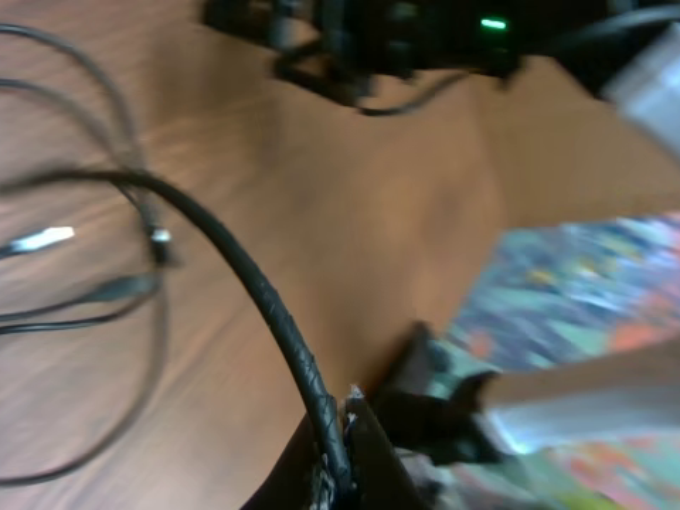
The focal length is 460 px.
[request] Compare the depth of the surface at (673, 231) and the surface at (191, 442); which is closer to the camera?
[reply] the surface at (191, 442)
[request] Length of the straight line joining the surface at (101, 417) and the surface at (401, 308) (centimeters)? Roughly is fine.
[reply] about 39 cm
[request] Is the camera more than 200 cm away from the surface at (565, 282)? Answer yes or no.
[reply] no
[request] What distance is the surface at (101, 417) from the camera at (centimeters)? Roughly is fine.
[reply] about 33 cm
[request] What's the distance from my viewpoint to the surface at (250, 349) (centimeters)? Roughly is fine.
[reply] about 43 cm
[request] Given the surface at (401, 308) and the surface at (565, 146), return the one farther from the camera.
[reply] the surface at (565, 146)
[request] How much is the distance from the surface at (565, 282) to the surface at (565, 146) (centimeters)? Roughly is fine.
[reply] about 30 cm
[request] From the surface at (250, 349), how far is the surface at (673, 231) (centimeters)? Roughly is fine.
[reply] about 77 cm
